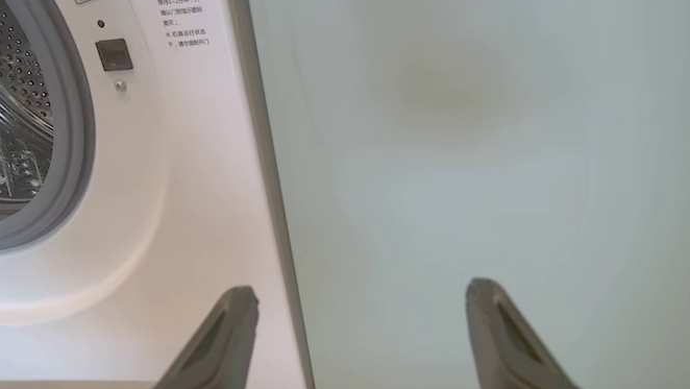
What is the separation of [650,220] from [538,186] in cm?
10.2

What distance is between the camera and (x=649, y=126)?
37.1 centimetres

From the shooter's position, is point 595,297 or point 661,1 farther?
point 595,297

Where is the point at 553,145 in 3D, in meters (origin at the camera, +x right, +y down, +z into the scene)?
(0.158, -0.037, 0.385)

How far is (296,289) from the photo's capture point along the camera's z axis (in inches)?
19.43

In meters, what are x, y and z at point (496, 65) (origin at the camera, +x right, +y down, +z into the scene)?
(0.106, -0.089, 0.359)

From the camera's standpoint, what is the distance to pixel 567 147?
0.385 meters

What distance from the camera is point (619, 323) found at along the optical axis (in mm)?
466

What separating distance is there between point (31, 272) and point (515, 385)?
54.8cm

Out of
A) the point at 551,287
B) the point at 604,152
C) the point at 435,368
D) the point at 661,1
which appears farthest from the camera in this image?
the point at 435,368

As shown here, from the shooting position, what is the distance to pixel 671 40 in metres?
0.341

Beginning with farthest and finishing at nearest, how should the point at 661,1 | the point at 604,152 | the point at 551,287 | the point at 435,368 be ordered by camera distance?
1. the point at 435,368
2. the point at 551,287
3. the point at 604,152
4. the point at 661,1

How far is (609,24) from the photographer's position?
1.116ft

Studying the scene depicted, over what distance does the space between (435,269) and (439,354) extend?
0.108m

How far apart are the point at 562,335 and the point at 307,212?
0.889 feet

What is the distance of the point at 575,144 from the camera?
38.2 cm

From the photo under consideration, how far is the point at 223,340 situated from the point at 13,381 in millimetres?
623

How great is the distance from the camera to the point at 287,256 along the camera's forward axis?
468 mm

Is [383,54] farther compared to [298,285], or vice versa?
[298,285]

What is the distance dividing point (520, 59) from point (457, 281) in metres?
0.197

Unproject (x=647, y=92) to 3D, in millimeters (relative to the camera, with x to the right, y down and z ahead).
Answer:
(215, -72, 359)

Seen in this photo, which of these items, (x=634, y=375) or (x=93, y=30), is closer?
(x=93, y=30)

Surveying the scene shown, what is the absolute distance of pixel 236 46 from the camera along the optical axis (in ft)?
1.206
